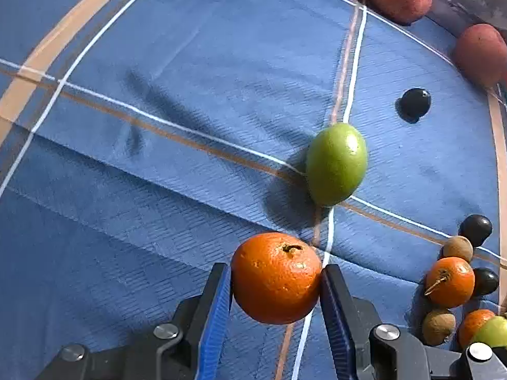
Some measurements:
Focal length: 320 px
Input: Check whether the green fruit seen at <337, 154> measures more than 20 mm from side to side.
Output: Yes.
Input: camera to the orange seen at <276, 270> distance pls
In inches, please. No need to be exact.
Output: 5
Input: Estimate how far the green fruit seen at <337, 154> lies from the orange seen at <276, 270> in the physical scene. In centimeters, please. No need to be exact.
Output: 9
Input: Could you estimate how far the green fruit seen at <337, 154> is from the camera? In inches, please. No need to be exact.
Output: 7
